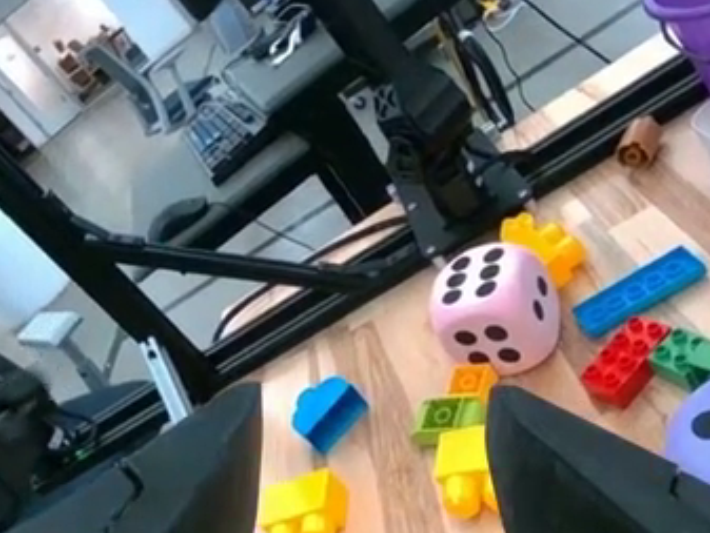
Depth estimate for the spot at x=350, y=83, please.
106.5 centimetres.
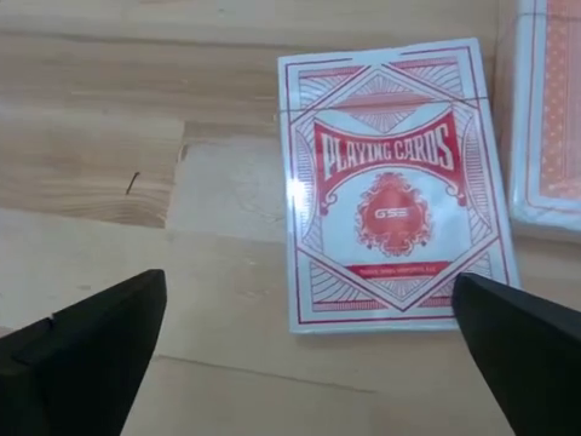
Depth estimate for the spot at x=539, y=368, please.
7.9 centimetres.
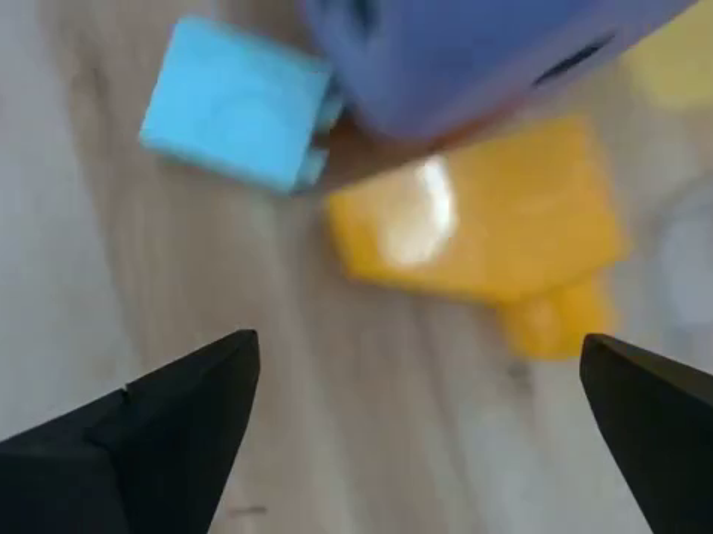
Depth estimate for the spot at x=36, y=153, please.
13.0 centimetres.
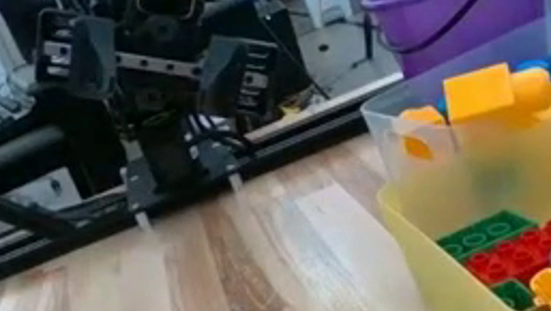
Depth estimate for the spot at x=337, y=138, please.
78.0 centimetres.
